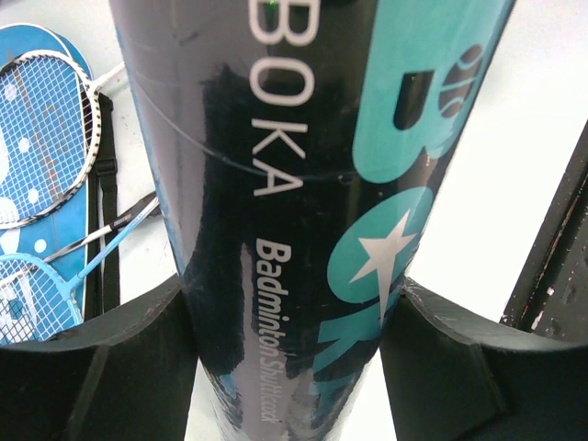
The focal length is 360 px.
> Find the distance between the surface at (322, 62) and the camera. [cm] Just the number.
4.8
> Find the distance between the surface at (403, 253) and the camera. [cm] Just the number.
7.9
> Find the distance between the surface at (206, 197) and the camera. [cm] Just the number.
6.6
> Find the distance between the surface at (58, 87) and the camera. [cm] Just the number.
41.4
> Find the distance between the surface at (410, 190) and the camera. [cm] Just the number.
6.5
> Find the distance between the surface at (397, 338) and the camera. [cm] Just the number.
10.9
